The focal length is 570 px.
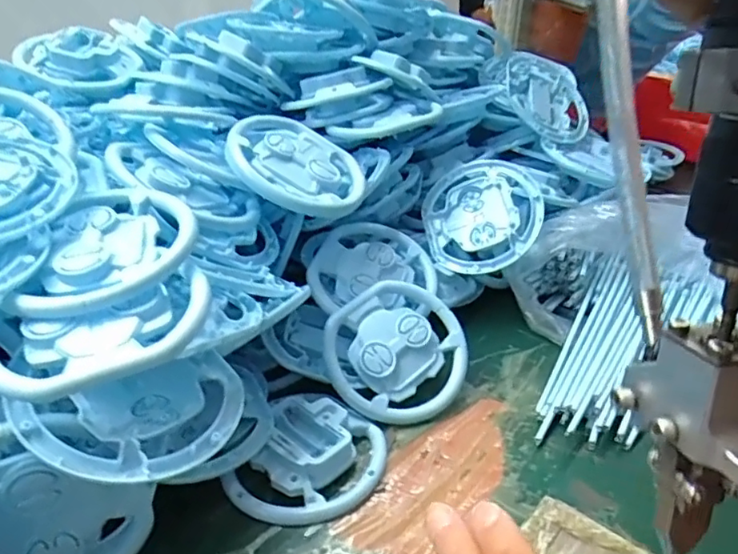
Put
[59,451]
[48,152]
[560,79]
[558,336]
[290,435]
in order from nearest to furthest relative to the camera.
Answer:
[59,451] → [48,152] → [290,435] → [558,336] → [560,79]

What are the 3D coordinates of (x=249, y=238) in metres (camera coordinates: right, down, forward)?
(-0.082, -0.027, 0.394)

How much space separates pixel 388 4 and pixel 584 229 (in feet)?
0.915

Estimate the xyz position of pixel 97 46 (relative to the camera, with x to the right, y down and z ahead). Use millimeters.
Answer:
(-236, -200, 496)

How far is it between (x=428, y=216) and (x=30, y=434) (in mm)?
355

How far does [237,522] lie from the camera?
327 mm

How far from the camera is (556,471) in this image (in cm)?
36.0

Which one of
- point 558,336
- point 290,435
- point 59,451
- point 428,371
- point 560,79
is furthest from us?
point 560,79

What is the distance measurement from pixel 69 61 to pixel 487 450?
45.3 centimetres

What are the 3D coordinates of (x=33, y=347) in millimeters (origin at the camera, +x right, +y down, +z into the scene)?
(-151, 32, 258)

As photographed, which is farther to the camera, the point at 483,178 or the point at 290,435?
the point at 483,178

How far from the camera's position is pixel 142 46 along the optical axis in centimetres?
53.0

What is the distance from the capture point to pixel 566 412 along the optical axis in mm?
394

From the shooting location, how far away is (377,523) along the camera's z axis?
0.328 metres

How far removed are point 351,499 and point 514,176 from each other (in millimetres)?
302

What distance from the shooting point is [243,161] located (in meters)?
0.388

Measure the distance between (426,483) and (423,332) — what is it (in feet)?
0.357

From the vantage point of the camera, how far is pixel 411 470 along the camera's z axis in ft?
1.191

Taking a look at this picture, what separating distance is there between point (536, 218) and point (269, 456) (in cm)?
28.2

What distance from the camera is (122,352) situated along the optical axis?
253 mm

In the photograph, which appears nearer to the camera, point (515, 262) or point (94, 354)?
point (94, 354)

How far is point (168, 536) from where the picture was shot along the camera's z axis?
317mm
